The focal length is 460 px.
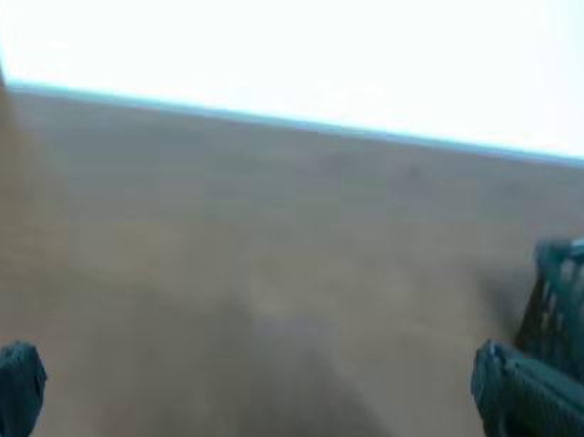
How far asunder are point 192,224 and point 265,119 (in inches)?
9.98

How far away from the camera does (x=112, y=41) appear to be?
606 mm

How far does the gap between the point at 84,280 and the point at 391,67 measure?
1.409 ft

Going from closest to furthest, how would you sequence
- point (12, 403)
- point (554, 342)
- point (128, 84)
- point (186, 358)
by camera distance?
point (12, 403)
point (554, 342)
point (186, 358)
point (128, 84)

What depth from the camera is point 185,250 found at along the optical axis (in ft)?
1.324

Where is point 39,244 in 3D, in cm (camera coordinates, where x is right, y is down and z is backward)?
(-22.3, 2.3, -39.0)

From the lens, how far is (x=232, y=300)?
362mm

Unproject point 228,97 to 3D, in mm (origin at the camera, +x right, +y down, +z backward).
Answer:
(-89, -168, -629)

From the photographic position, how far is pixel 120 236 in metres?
0.409

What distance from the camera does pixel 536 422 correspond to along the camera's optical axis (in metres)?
0.079

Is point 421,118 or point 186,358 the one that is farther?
point 421,118

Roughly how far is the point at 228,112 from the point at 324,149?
158 millimetres

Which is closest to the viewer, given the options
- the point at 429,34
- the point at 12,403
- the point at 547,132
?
the point at 12,403

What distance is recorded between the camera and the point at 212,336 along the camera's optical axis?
33.1 centimetres

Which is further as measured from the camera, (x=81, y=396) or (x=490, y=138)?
(x=490, y=138)

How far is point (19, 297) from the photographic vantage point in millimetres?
340

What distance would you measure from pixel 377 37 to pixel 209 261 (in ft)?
1.136

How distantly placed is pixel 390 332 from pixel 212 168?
274 mm

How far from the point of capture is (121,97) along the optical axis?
655 mm

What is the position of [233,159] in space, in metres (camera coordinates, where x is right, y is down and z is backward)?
(-0.070, -0.070, -0.540)

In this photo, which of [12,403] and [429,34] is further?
[429,34]

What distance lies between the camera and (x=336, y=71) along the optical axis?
0.587m

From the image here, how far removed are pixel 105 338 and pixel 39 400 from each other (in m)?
0.243
